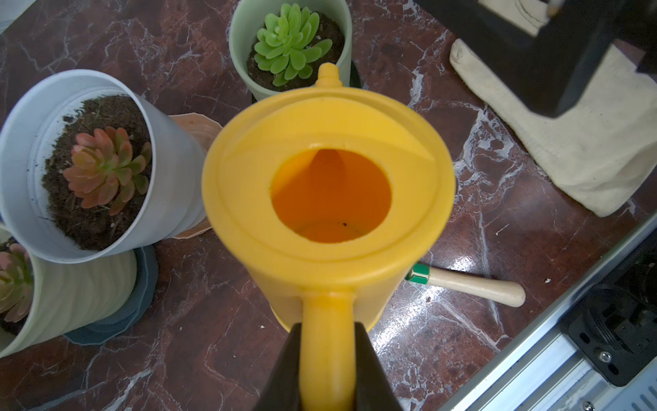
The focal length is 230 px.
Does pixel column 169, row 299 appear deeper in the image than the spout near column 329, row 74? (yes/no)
Yes.

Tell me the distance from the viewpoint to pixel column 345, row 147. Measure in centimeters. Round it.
Its depth is about 9 cm.

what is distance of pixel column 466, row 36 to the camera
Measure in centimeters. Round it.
I'd say 9 cm.

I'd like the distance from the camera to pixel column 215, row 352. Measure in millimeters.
265 mm or so.

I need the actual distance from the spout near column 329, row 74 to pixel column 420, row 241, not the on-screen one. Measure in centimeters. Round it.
Approximately 8 cm.

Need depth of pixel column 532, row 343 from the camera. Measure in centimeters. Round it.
Pixel column 532, row 343 sits about 24 cm away.

